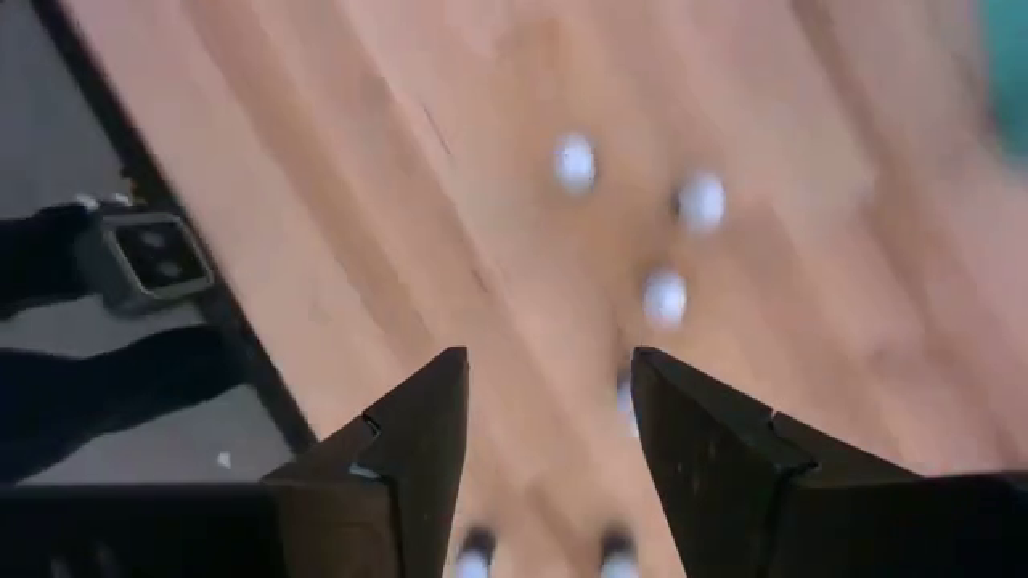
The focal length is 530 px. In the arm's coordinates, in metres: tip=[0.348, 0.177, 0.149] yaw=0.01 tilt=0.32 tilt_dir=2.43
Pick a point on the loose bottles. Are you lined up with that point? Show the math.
Loose bottles: pixel (665, 297)
Where the gripper would land: (609, 278)
Gap right in the image ≈ 0.025 m
Gap up in the image ≈ -0.001 m
Image right, in the arm's axes = (cos(yaw), sin(yaw)) = (cos(0.01), sin(0.01)) = (1.000, 0.010)
Image up, in the arm's axes = (-sin(yaw), cos(yaw)) = (-0.010, 1.000)
Move = gap right · image right + gap up · image up = 0.025 · (1.000, 0.010) + (-0.001) · (-0.010, 1.000) = (0.025, -0.001) m
Target = tip + move = (0.348, 0.177) + (0.025, -0.001) = (0.373, 0.176) m
Length of the move = √(0.025² + (-0.001)²) = 0.025 m
Lined up (within 0.02 m)? 0.025 ≥ 0.02, so no
